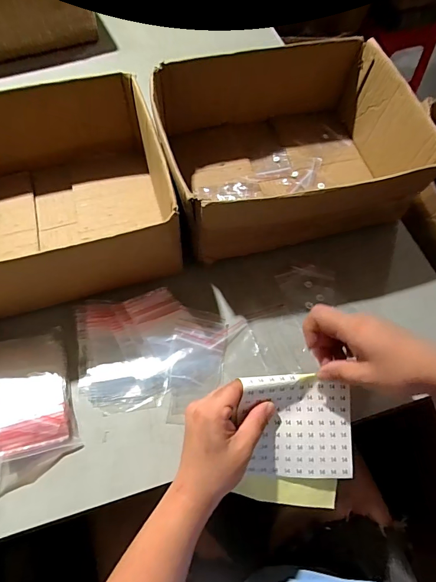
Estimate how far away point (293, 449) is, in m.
0.367
